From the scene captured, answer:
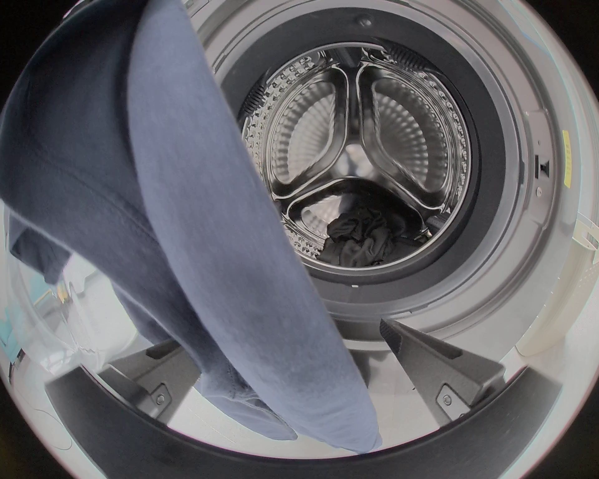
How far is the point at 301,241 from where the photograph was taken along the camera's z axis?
18.41 inches

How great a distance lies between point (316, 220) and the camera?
460 mm

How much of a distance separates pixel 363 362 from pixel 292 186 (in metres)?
0.441

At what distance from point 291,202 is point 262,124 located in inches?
9.06

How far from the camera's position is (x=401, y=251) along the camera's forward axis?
0.849 ft

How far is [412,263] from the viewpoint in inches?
7.16

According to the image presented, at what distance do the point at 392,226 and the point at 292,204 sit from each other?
0.937ft

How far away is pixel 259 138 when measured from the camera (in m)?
0.382

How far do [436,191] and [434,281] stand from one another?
0.324 m

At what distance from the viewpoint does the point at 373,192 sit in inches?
14.35

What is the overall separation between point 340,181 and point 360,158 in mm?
73

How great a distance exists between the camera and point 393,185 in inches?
13.38

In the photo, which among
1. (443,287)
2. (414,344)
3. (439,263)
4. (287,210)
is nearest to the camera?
(414,344)

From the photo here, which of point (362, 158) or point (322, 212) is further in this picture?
point (322, 212)

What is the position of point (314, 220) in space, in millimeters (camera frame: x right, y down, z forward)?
(40, -54, 463)

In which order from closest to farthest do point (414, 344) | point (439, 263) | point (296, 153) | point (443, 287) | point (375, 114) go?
point (414, 344), point (443, 287), point (439, 263), point (375, 114), point (296, 153)

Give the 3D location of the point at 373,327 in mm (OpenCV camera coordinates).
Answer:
(91, 112, 177)

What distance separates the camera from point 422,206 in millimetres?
345

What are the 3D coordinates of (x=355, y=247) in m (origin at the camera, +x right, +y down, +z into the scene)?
(0.112, 0.017, 0.319)

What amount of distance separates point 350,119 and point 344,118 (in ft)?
0.044

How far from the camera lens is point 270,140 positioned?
412 millimetres

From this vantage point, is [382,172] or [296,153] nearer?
[382,172]

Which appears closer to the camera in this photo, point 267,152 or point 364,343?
point 364,343
